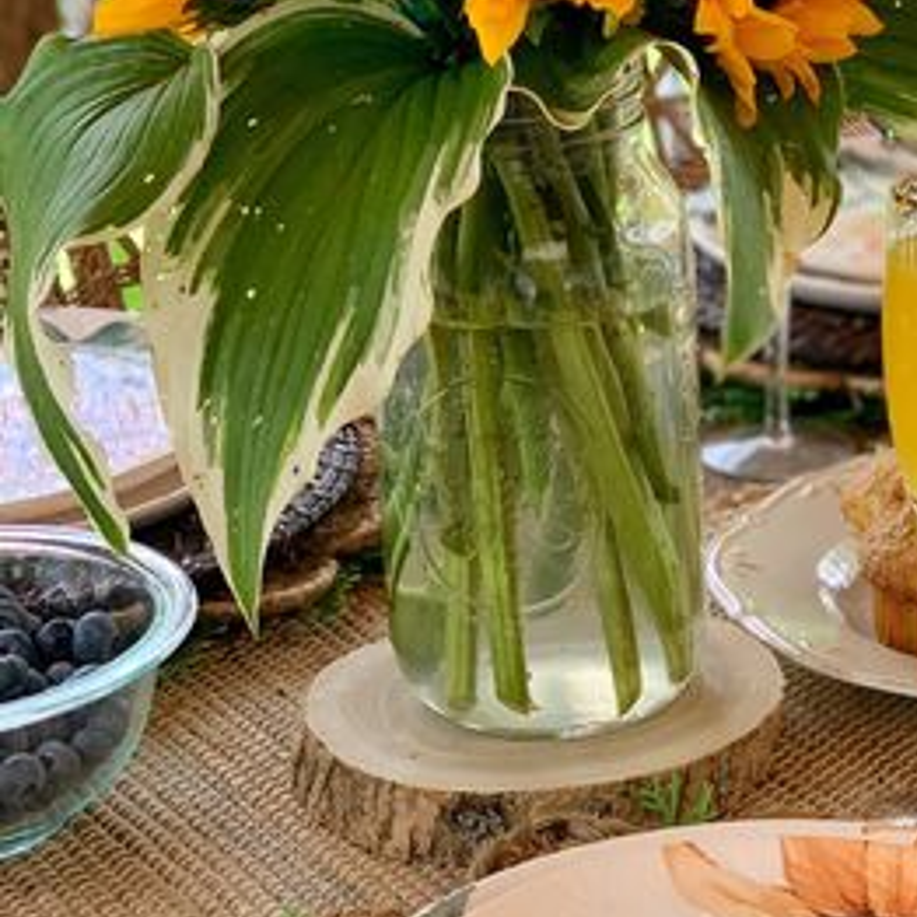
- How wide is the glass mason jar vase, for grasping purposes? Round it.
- 0.1 meters
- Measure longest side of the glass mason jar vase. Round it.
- 0.2 meters
